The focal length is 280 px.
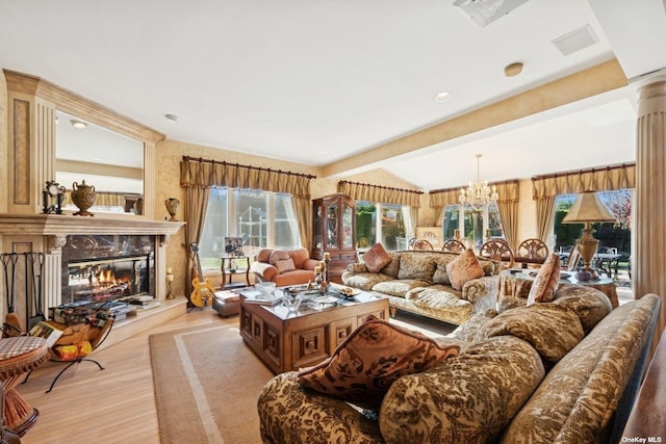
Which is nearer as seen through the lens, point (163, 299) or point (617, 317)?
point (617, 317)

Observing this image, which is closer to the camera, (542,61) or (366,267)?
(542,61)

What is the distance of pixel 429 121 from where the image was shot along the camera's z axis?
3.71m

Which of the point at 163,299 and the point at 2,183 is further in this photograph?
the point at 163,299

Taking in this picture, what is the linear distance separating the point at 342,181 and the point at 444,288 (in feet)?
11.9

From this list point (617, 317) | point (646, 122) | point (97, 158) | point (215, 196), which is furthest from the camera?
point (215, 196)

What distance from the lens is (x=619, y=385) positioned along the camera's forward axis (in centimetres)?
72

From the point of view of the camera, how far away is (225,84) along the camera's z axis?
2.78m

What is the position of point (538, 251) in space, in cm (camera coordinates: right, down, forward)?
(345, 49, 475)

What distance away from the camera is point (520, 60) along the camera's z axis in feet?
7.89

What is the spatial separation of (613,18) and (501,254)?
3772 mm

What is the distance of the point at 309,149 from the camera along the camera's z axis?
495 cm

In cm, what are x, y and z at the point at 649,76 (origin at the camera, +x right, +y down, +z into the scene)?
(238, -109, 212)

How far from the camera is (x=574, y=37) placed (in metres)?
2.11

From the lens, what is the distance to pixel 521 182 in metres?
6.28

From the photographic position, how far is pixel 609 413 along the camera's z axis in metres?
0.63

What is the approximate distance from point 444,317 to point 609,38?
262 cm

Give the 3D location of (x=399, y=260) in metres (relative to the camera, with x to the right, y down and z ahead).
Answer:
(1.06, 0.62, 4.54)

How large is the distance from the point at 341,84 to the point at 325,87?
0.58 ft

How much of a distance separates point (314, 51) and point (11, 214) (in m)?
2.91

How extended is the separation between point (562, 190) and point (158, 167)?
7.33m

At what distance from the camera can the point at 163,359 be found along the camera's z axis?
8.59ft

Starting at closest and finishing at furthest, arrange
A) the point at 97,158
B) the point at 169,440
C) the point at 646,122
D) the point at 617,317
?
the point at 617,317 < the point at 169,440 < the point at 646,122 < the point at 97,158
